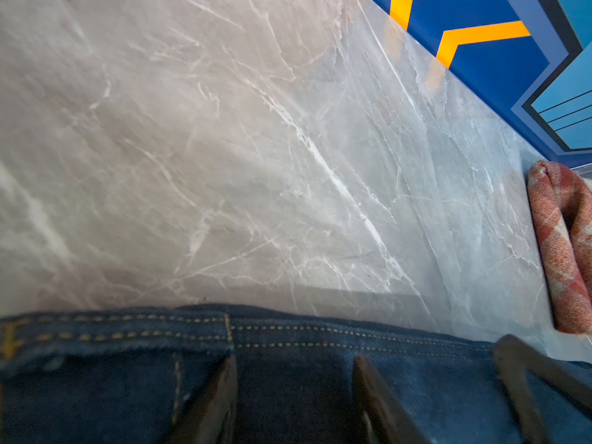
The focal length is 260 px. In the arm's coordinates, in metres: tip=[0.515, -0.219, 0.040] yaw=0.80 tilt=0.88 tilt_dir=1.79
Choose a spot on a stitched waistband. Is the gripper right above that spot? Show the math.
Stitched waistband: pixel (296, 333)
Spot straight below the gripper: (291, 372)
Gap right in the image: about 0.004 m
Gap up in the image: about 0.012 m
Image right, in the arm's axes = (cos(yaw), sin(yaw)) = (cos(0.80), sin(0.80)) = (0.697, 0.717)
Image up, in the arm's axes = (-sin(yaw), cos(yaw)) = (-0.717, 0.697)
Move = gap right * image right + gap up * image up = 0.004 * (0.697, 0.717) + 0.012 * (-0.717, 0.697) = (-0.006, 0.011) m
New position = tip + move = (0.515, -0.219) + (-0.006, 0.011) = (0.509, -0.208) m
Distance to move = sqrt((-0.006)^2 + 0.011^2) = 0.013 m
Lined up (within 0.02 m)? 0.013 < 0.02, so yes
